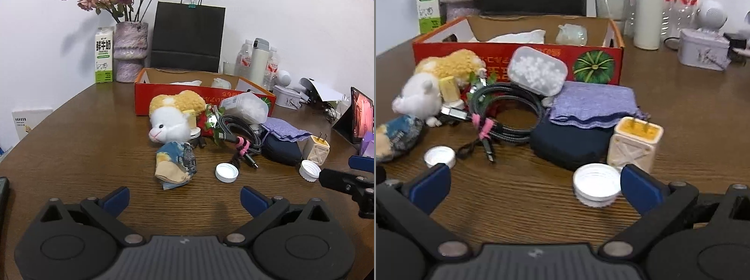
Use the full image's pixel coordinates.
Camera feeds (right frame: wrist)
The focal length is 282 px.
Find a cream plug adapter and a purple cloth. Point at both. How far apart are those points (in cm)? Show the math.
Cream plug adapter: pixel (635, 143), depth ≈ 21.5 cm
Purple cloth: pixel (593, 109), depth ≈ 27.4 cm
Offset in the image plane ≈ 3.4 cm
Depth offset = 27.4 - 21.5 = 5.9 cm
Straight-line distance = sqrt(offset in the image plane^2 + depth offset^2) = sqrt(3.4^2 + 5.9^2) = 6.8 cm
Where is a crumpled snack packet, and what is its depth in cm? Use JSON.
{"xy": [395, 138], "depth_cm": 26.7}
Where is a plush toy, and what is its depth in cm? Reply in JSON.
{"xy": [430, 88], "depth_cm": 31.8}
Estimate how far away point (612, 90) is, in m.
0.337
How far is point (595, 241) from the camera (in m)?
0.182
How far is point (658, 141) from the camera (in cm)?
21.1
